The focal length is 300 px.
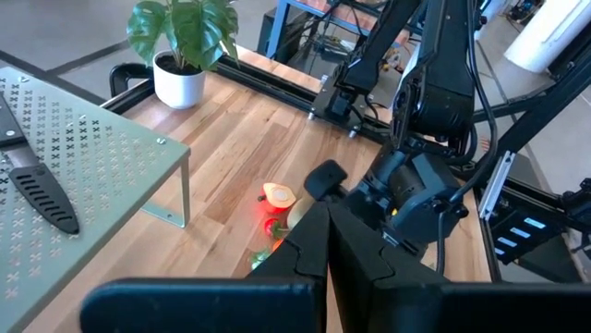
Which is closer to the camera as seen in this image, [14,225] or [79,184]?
[14,225]

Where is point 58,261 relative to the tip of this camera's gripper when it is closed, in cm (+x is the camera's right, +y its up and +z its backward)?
(-18.2, -4.7, -10.3)

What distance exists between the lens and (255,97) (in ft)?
2.372

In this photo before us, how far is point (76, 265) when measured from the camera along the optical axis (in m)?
0.217

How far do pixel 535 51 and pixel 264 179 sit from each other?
232.41 inches

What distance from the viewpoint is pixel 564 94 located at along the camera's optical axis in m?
0.527

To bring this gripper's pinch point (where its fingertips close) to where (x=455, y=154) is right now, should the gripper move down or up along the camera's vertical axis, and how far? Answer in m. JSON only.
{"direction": "up", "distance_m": 0.035}

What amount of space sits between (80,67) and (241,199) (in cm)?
241.3

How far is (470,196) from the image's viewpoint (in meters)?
0.683

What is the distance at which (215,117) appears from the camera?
0.626m

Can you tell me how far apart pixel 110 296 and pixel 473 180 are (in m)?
0.331

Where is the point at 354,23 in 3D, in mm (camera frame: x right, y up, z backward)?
(303, 775, -1583)

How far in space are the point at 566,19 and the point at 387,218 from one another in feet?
19.292

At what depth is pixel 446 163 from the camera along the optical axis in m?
0.321

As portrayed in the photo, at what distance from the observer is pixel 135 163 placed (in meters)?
0.294

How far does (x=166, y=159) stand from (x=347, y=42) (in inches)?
118.82

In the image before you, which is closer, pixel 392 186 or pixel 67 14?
pixel 392 186

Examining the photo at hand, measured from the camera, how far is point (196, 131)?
579mm

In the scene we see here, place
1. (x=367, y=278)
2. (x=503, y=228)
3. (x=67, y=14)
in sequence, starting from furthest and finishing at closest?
1. (x=67, y=14)
2. (x=503, y=228)
3. (x=367, y=278)

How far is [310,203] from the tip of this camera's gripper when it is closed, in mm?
360

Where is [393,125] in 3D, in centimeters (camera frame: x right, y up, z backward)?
(10.7, 4.9, -33.2)

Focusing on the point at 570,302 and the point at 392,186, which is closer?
the point at 570,302

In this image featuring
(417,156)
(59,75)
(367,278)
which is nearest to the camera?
(367,278)

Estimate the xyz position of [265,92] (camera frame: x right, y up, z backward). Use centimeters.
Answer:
(-7.9, 18.9, -74.4)

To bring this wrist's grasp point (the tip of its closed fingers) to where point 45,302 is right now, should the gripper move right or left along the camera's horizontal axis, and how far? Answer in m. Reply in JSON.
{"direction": "left", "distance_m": 0.181}

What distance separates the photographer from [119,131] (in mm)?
318

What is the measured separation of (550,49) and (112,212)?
244.28 inches
